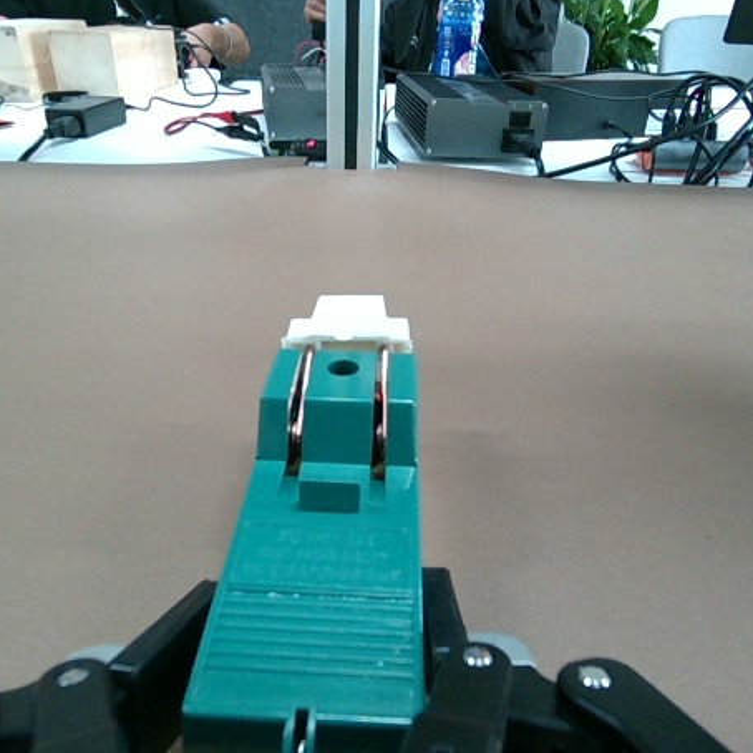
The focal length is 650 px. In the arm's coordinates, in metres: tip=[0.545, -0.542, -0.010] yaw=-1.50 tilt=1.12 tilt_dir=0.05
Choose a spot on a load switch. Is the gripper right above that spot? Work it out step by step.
Load switch: pixel (325, 556)
Where the gripper would land: (321, 605)
Offset right in the image ≈ 0.002 m
Offset up in the image ≈ -0.012 m (measured parallel to the ground, though from here the point appears above the landing spot)
Image right, in the arm's axes = (cos(yaw), sin(yaw)) = (cos(-1.50), sin(-1.50)) = (0.071, -0.997)
Image up, in the arm's axes = (-sin(yaw), cos(yaw)) = (0.997, 0.071)
Move = offset right × image right + offset up × image up = 0.002 × (0.071, -0.997) + (-0.012) × (0.997, 0.071) = (-0.012, -0.003) m
Goal = tip + move = (0.545, -0.542) + (-0.012, -0.003) = (0.533, -0.545) m
Length of the move = √((-0.012)² + (-0.003)²) = 0.012 m
Lined up (within 0.02 m)? 0.012 < 0.02, so yes
